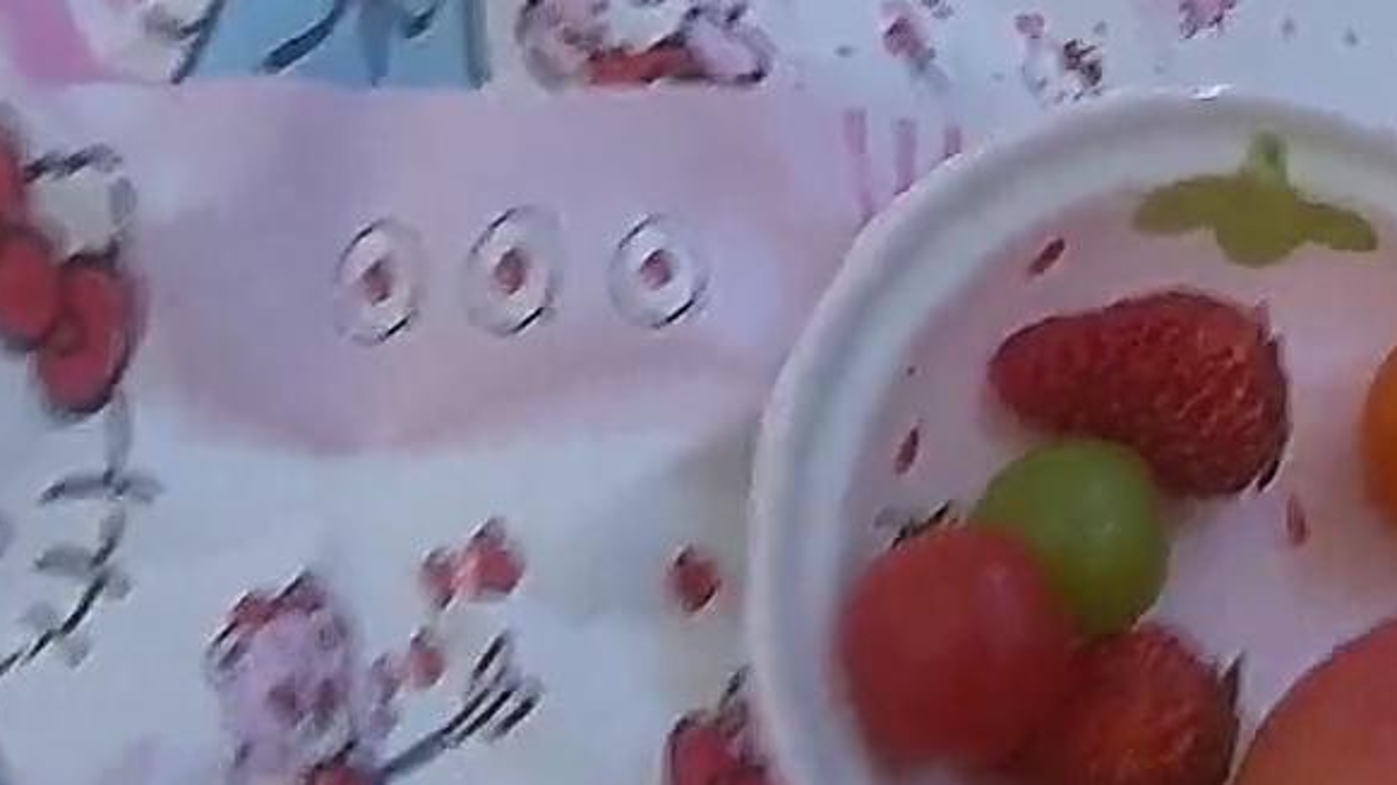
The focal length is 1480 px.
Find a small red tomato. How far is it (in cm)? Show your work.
Location: (956, 630)
Edges: (957, 526), (957, 762)
Apparent span = 762 − 526 = 236 px
Physical span ≈ 3.3 cm
Distance from the camera = focal length × physical span / apparent span = 1480 × 3.3 / 236 = 20.7 cm
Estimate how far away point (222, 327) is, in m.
0.211
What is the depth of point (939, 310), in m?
0.241
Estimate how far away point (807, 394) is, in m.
0.219
